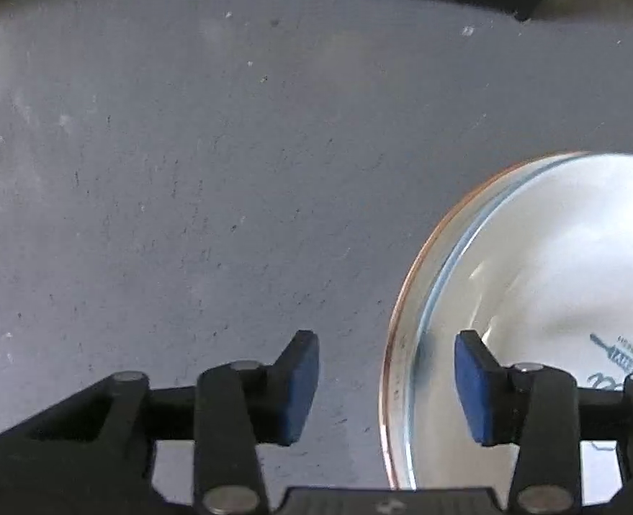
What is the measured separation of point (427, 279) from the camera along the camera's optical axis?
0.167 m

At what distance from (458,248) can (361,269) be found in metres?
0.055

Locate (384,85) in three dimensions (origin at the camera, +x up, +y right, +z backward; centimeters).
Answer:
(8.1, 3.1, -24.0)

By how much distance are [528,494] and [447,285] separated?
0.109 meters

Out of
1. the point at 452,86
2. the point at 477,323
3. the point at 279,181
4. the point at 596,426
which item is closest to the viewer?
the point at 596,426

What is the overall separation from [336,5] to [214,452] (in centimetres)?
23.6

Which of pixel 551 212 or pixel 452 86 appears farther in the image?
pixel 452 86

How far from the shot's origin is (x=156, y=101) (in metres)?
0.226

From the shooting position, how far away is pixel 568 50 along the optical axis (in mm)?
263

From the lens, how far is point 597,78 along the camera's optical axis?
26.0cm

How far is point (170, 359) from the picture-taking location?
0.199 metres

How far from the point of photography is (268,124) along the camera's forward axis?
22.9 centimetres

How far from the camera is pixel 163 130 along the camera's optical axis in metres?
0.222

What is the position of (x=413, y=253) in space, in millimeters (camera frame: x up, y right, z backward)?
(2, 40, -221)

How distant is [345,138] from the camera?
0.231 m

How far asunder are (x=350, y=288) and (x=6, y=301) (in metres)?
0.145

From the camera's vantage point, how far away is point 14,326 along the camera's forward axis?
194 millimetres

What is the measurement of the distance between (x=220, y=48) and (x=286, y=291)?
119 mm

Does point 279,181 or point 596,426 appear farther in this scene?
point 279,181

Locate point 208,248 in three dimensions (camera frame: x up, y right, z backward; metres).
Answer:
(0.003, -0.043, -0.212)

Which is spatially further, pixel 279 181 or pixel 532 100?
pixel 532 100

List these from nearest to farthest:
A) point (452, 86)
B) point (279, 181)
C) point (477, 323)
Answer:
1. point (477, 323)
2. point (279, 181)
3. point (452, 86)

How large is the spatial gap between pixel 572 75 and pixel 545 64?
18mm
